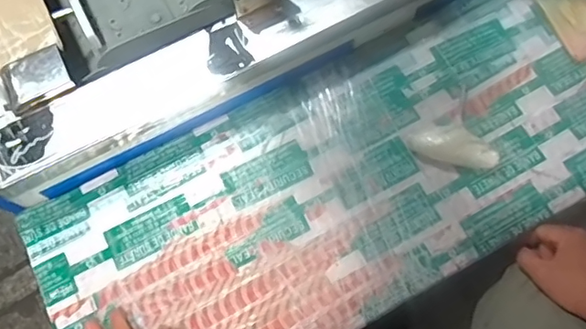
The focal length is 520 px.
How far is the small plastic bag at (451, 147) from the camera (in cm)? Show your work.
Edge pixels: (403, 138), (499, 154)
Real size ≈ 12.2 cm
Apparent size = sqrt((499 - 403)^2 + (154 - 138)^2) = 97 px
Depth = focal length * real size / apparent size = 520 * 12.2 / 97 = 65.4 cm
